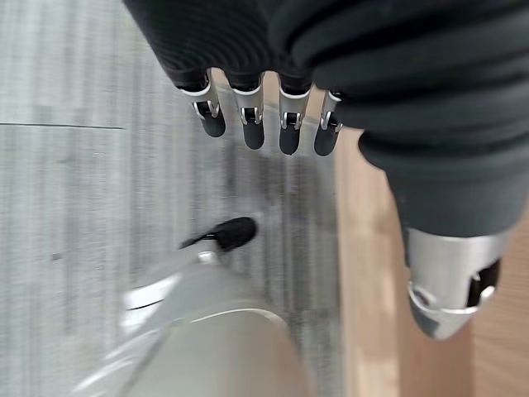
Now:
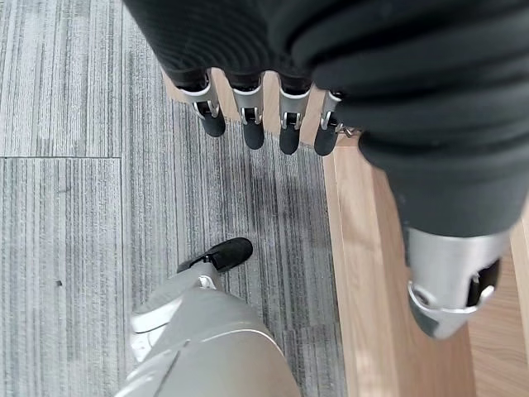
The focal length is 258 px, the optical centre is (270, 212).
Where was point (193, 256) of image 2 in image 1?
[196, 234]
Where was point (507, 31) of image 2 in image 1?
on the gripper
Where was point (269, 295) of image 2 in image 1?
[271, 277]
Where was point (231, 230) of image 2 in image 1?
[235, 209]
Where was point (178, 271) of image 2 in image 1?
[179, 248]
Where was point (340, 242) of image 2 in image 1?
[348, 227]
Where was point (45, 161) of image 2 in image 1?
[44, 129]
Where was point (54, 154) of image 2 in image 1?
[54, 122]
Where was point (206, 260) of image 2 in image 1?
[208, 238]
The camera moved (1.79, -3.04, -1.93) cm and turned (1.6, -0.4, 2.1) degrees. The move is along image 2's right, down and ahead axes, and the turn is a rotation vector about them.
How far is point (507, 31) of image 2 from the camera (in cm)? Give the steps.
Match in image 1: it moves with the camera, so can't triangulate
Estimated depth ≈ 3.7 cm
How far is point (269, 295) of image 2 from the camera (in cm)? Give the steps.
Match in image 1: (271, 277)
Lens distortion: small
Corrected for the turn = (271, 277) rotated by (-1.6, 0.4, -2.1) degrees = (275, 285)
Shift in y = 285 − 295 = -10 px
Pixels from centre = 285 − 212 = 73 px
Depth = (focal length × move down − pixels from centre × move ahead) ÷ shift = (258 × (-3.04) − 73 × (-1.93)) ÷ (-10) = (-784.32 − (-140.89)) ÷ (-10) = -643.43 ÷ (-10) = 64.3 cm
